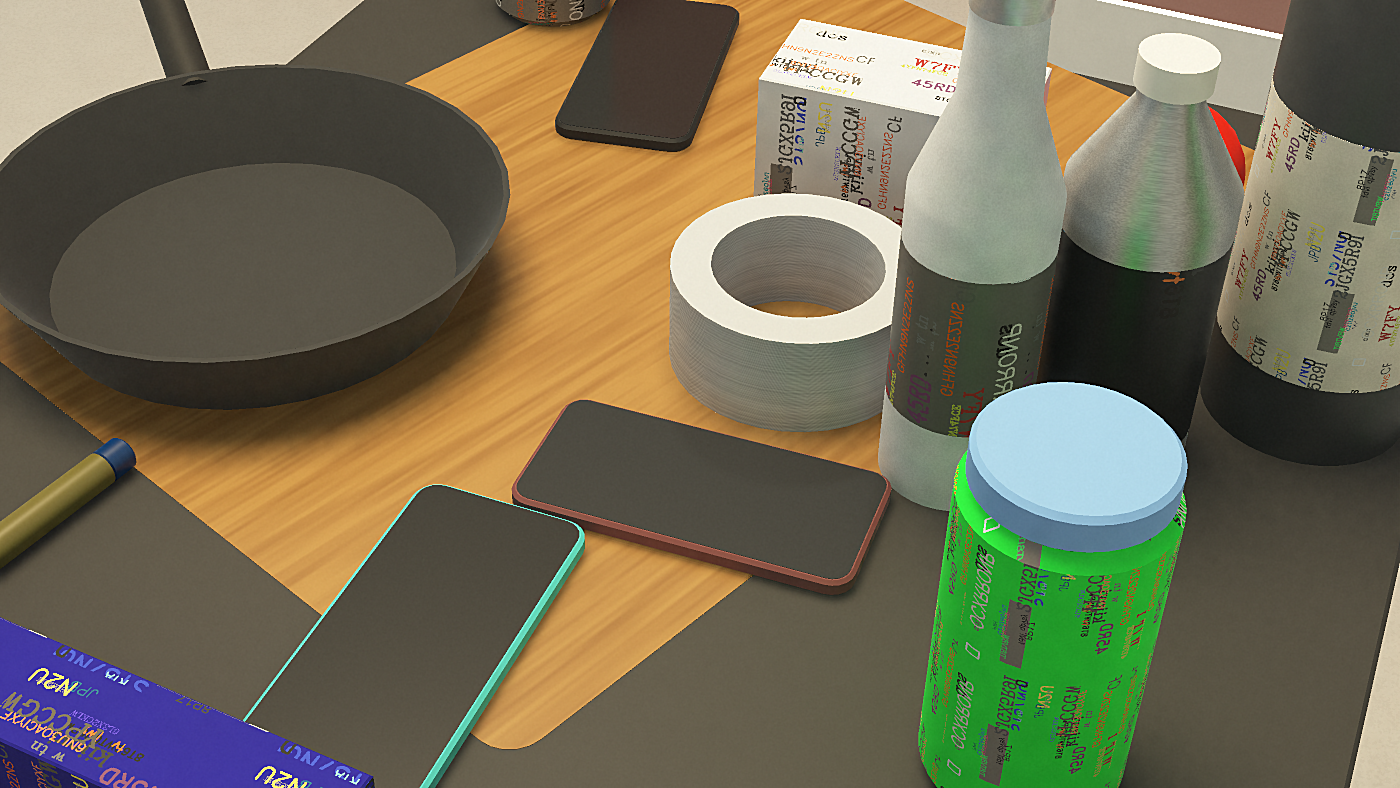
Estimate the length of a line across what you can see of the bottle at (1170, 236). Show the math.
Real span ≈ 6.4 cm
Endpoints: (1065, 212), (1230, 251)
Span in the image = √((1230 - 1065)² + (251 - 212)²) = 170 px
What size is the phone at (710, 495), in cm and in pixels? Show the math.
Real span ≈ 14.5 cm
Endpoints: (537, 448), (872, 539)
Span in the image = √((872 - 537)² + (539 - 448)²) = 347 px
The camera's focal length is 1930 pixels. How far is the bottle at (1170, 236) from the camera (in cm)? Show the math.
Distance = focal length × real span / span in the image = 1930 × 6.4 / 170 = 72.7 cm
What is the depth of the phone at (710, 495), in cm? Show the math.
Distance = focal length × real span / span in the image = 1930 × 14.5 / 347 = 80.6 cm
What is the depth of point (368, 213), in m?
0.940
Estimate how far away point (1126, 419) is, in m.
0.607
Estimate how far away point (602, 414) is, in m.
0.820
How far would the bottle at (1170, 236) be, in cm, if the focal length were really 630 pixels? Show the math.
Distance = focal length × real span / span in the image = 630 × 6.4 / 170 = 23.7 cm
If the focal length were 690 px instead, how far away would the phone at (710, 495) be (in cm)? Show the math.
Distance = focal length × real span / span in the image = 690 × 14.5 / 347 = 28.8 cm
